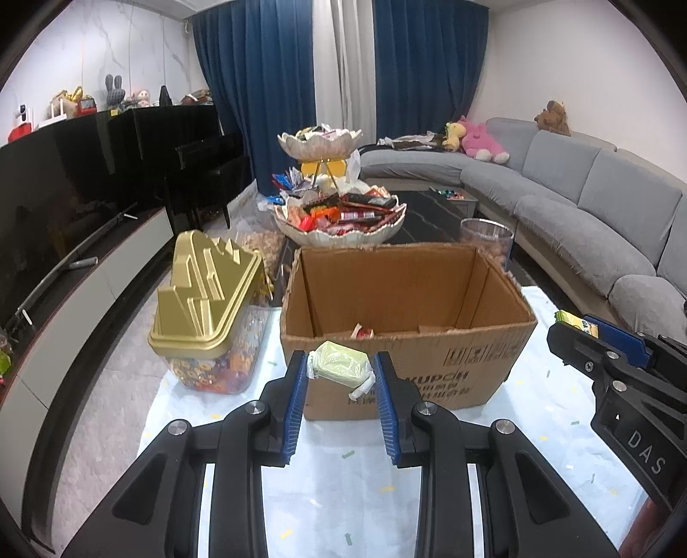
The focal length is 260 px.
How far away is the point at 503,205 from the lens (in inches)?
47.15

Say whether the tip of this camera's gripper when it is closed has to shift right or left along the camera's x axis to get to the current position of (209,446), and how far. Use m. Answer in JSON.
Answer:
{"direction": "left", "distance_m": 0.039}

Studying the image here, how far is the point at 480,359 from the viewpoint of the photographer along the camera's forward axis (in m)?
0.214

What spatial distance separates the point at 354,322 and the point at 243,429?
0.318m

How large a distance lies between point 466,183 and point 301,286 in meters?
1.764

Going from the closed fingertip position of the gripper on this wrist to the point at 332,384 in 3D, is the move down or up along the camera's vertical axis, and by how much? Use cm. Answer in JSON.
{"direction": "down", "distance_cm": 5.0}

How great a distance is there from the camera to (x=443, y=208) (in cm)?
84.6

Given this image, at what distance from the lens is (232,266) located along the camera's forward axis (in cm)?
34.5

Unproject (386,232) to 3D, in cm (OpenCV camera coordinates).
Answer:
(8.5, -10.8, 47.2)

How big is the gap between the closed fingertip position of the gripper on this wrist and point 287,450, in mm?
66

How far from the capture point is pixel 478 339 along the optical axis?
0.647 feet

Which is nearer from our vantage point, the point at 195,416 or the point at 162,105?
the point at 195,416

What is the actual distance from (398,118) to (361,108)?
14.98 inches

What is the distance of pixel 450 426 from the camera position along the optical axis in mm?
67

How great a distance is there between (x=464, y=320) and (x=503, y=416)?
153 mm

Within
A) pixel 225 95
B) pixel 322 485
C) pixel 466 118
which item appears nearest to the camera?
pixel 322 485

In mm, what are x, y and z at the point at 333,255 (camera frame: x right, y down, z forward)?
(-8, -43, 315)

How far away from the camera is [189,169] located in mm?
1381

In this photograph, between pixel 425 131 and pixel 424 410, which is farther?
pixel 425 131

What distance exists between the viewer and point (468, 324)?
346 mm

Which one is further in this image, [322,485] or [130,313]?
[130,313]

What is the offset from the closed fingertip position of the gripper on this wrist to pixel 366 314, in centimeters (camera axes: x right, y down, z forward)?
(3.7, -0.3, 24.0)

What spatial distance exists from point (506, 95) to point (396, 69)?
116.4 cm

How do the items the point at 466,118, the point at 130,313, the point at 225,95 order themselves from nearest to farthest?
the point at 130,313, the point at 225,95, the point at 466,118

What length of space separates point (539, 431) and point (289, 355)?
0.324 metres

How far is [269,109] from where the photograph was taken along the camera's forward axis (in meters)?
1.977

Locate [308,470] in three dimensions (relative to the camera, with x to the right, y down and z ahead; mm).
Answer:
(-35, 193, 238)
